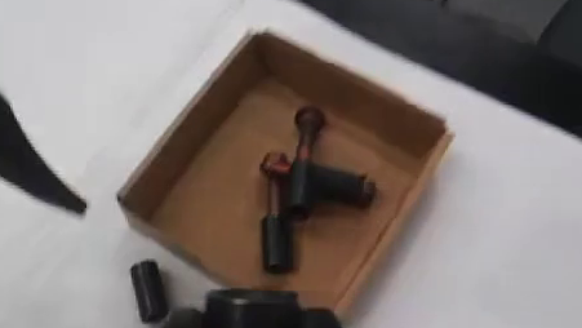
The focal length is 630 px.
How wide does the cardboard box measure in cm? Answer in a sentence.

In reality, the cardboard box is 15.3 cm wide.

Find the depth of the cardboard box. [cm] Answer in a sentence.

Seen from the camera, the cardboard box lies at a depth of 42.4 cm.

